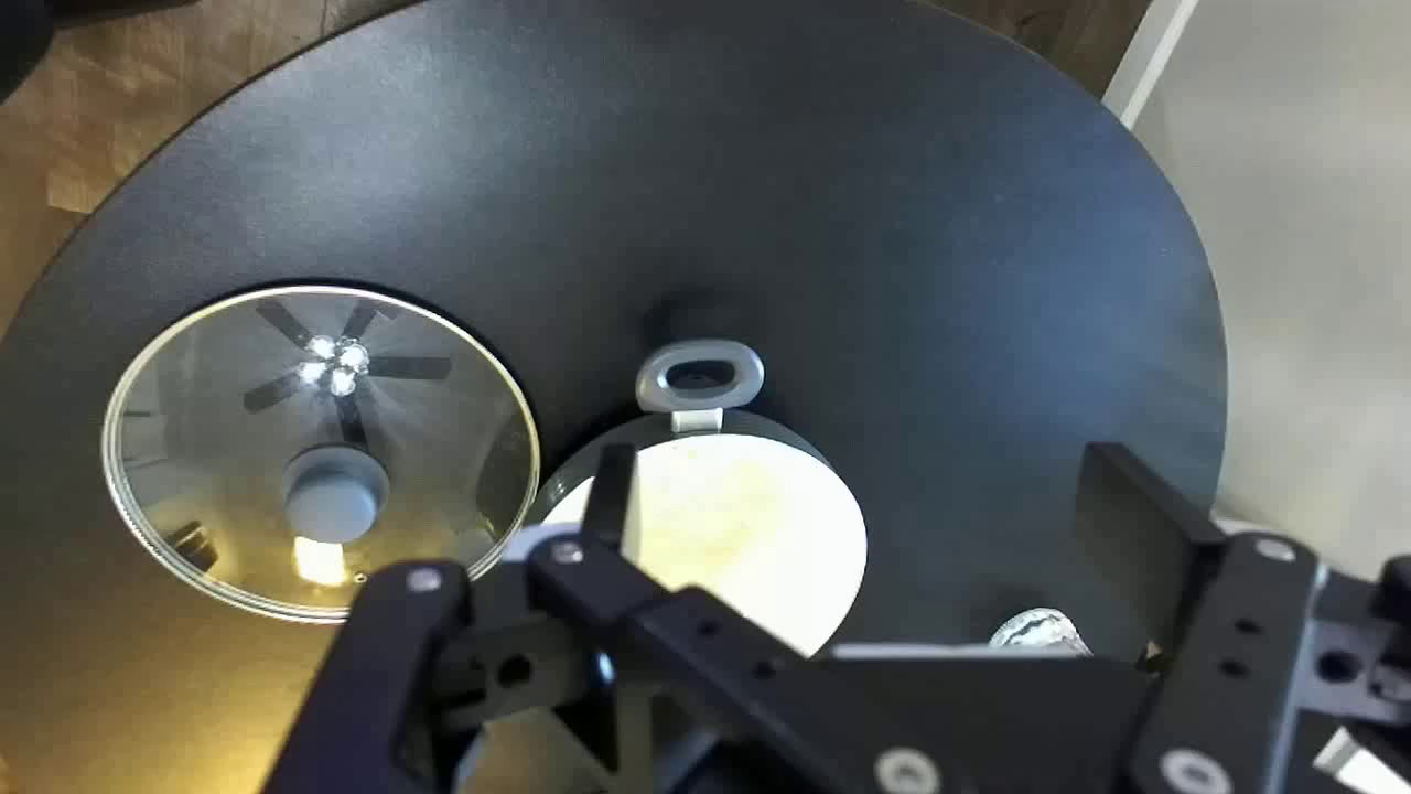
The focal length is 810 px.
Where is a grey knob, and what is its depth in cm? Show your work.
Pixel: (335, 475)
Edge pixels: (336, 446), (336, 543)
Size in pixels = 543 - 446 = 97 px
Physical size ≈ 6.2 cm
Distance from the camera = focal length * physical size / size in pixels = 810 * 6.2 / 97 = 51.8 cm
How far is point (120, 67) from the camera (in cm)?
105.9
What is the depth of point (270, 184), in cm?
46.3
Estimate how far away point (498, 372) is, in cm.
54.5
